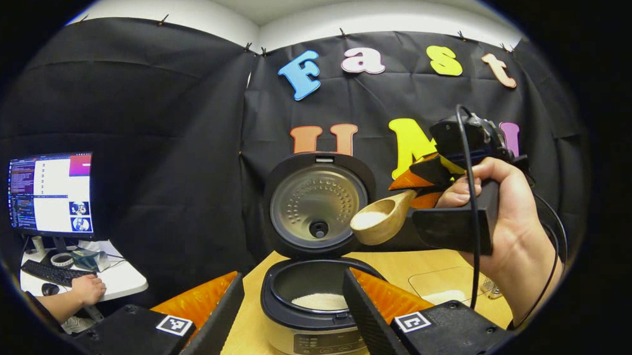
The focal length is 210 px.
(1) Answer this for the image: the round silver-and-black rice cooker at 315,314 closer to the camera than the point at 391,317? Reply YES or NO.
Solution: NO.
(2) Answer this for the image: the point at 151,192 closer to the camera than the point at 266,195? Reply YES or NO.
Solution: NO.
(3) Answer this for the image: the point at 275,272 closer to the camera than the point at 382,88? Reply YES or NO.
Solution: YES.
